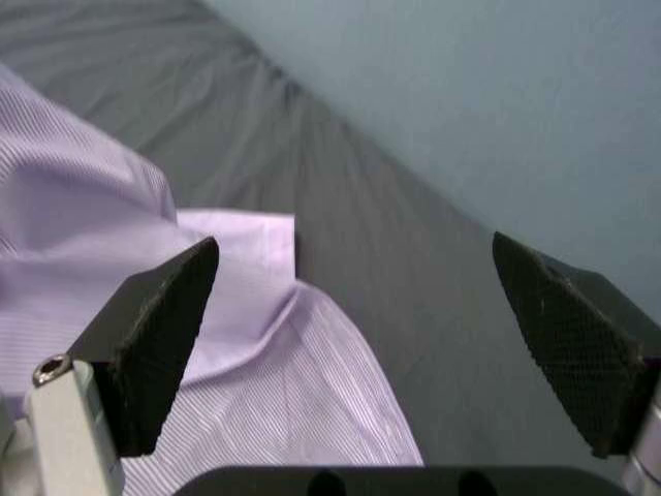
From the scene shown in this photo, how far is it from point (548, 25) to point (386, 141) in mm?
215

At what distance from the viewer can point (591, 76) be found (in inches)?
11.29

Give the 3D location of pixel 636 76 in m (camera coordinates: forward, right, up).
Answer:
(0.267, 0.249, 0.104)

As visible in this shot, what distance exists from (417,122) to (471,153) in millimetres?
75

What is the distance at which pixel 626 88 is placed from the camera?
27.3 centimetres

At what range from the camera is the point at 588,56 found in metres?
0.28

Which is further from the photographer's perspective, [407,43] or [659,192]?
[407,43]

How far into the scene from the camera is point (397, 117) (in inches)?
17.64

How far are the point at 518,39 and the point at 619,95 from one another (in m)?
0.09

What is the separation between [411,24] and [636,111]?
0.737 ft

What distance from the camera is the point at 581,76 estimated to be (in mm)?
291

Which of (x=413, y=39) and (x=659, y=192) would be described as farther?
(x=413, y=39)

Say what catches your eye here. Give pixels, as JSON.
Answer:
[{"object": "dark seat cushion", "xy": [341, 186]}]

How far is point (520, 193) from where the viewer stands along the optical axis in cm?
36.6

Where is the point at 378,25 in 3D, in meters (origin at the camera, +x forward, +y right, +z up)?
(0.421, 0.065, 0.213)

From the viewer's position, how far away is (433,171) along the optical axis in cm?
43.6

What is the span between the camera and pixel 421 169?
1.470 ft
